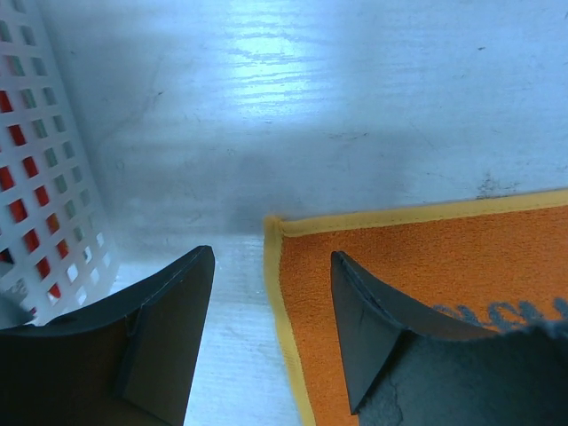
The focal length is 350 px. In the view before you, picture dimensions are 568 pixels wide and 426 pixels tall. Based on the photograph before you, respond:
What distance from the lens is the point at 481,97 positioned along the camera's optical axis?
13.0cm

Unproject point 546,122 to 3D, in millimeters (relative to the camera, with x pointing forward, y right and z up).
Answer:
(130, 100, 36)

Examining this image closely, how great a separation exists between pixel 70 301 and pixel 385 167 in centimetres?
13.7

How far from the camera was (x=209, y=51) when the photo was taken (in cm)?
13.9

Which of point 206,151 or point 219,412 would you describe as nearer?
point 206,151

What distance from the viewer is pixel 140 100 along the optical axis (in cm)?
15.1

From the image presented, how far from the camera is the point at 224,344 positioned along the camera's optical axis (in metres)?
0.203

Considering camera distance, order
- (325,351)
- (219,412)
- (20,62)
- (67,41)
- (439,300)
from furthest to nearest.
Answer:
1. (219,412)
2. (325,351)
3. (439,300)
4. (67,41)
5. (20,62)

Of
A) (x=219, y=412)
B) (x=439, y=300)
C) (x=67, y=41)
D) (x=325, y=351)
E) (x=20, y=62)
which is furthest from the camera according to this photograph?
(x=219, y=412)

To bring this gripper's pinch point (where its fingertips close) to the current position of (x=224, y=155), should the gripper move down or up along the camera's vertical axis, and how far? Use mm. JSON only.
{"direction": "up", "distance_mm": 44}

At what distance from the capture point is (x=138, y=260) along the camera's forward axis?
18.7 cm

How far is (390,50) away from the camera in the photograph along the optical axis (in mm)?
129

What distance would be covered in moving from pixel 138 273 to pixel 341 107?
0.137m

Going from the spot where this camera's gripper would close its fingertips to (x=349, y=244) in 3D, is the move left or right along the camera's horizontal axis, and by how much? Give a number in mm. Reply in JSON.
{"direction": "right", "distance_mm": 36}

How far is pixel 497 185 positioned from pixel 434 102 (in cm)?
4.4

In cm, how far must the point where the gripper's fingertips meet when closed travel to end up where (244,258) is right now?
3.0

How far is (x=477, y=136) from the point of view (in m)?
0.136

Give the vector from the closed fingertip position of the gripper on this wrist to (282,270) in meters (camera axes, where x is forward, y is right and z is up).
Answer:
(0.026, 0.005, -0.010)

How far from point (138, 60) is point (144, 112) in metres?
0.021

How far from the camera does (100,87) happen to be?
0.497ft

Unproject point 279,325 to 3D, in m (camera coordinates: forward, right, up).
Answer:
(0.190, -0.002, -0.059)

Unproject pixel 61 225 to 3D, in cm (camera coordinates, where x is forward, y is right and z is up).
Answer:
(13.5, -8.6, -0.3)

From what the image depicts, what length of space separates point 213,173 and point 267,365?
118 mm

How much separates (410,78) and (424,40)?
0.044ft

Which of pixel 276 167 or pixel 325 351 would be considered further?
pixel 325 351

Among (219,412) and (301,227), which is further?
(219,412)

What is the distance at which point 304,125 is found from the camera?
0.475ft
